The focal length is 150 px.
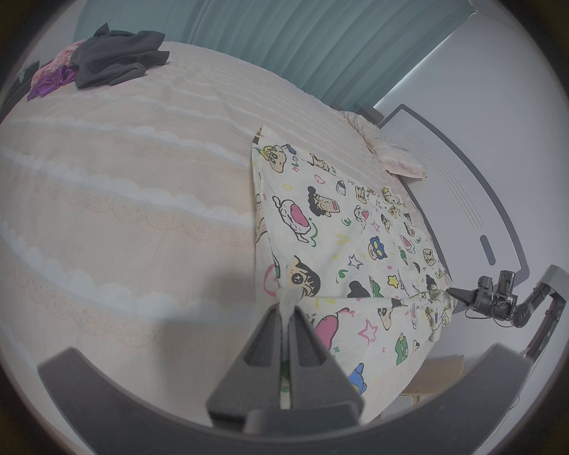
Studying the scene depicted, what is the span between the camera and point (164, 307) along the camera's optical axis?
7.2 cm

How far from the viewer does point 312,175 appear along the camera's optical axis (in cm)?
22.1

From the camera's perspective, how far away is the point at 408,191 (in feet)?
2.677

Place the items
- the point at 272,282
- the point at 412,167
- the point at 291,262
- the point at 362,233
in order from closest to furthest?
the point at 272,282 → the point at 291,262 → the point at 362,233 → the point at 412,167

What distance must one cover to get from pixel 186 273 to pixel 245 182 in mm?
100

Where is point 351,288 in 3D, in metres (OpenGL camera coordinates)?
(0.064, -0.058, -0.133)

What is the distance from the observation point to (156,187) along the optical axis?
10.1cm

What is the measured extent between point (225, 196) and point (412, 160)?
107.8 centimetres

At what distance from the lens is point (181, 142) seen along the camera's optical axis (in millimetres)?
133

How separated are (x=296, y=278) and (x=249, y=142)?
0.177 meters

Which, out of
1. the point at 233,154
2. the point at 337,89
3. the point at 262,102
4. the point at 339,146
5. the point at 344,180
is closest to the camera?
the point at 233,154

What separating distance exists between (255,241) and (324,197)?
13.5 cm

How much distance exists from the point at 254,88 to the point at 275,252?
48.4cm

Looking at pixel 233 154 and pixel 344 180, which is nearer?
pixel 233 154

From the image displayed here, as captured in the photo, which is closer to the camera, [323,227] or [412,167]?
[323,227]

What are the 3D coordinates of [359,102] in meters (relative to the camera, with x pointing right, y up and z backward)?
(0.779, 1.276, -1.198)

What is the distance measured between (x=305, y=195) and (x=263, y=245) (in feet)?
0.329

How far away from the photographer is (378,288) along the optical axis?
0.174 meters

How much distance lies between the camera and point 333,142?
40.2 cm

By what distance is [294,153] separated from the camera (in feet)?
0.701

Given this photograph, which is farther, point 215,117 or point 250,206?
point 215,117

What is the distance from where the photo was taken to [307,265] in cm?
13.8

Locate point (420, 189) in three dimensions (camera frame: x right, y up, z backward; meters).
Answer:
(0.854, 0.235, -0.742)
